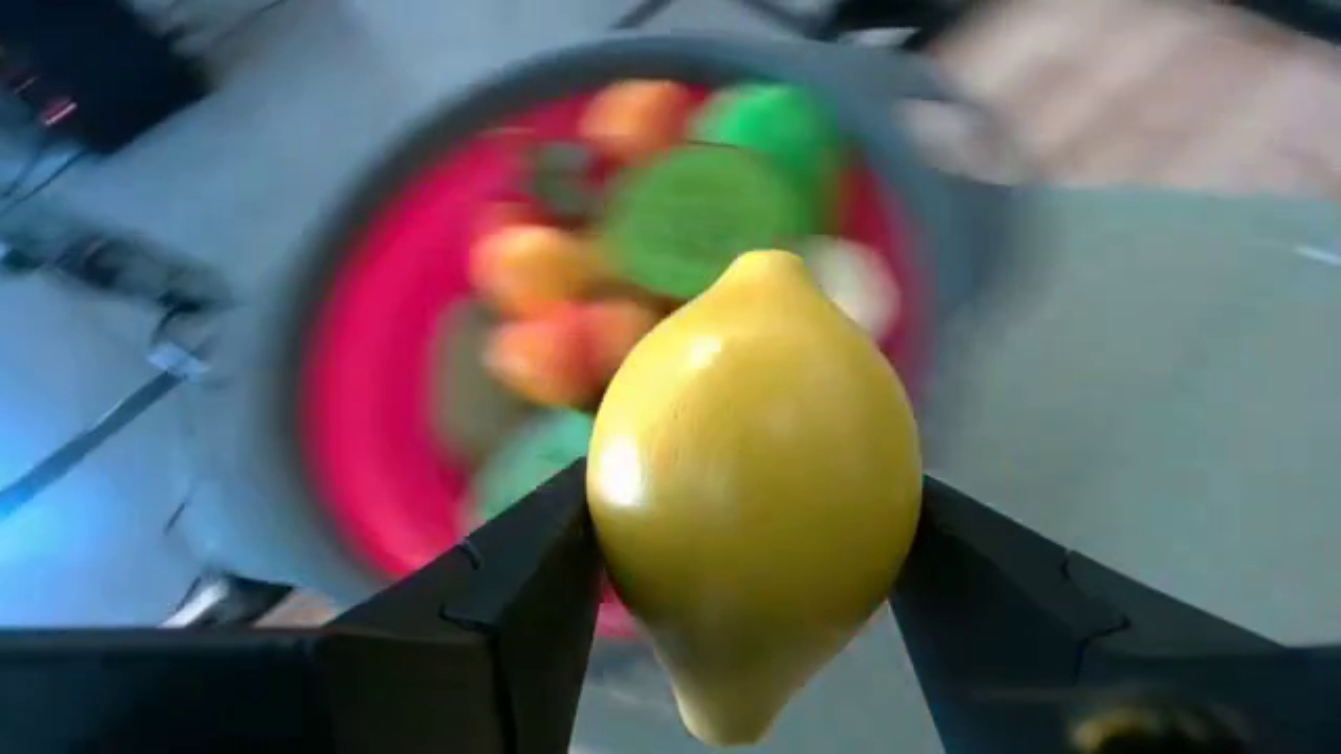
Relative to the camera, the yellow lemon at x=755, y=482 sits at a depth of 7.6cm.
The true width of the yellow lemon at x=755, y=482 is 4.5cm.
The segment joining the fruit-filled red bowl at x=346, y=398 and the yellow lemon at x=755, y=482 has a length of 17.5cm.
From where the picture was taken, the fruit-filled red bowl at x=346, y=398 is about 21.1cm away.
